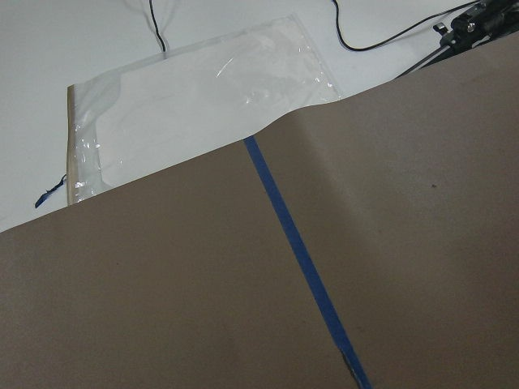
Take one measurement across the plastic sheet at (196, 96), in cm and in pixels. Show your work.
True size ≈ 37.5 cm
Endpoints: (69, 146), (315, 51)
Size in pixels = √((315 - 69)² + (146 - 51)²) = 264 px
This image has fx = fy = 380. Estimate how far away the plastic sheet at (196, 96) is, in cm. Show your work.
Depth = focal length × true size / size in pixels = 380 × 37.5 / 264 = 54.0 cm
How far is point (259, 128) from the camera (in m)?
0.495
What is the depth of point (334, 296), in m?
0.277
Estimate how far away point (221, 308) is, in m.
0.286
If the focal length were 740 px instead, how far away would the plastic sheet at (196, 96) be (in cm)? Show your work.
Depth = focal length × true size / size in pixels = 740 × 37.5 / 264 = 105.1 cm
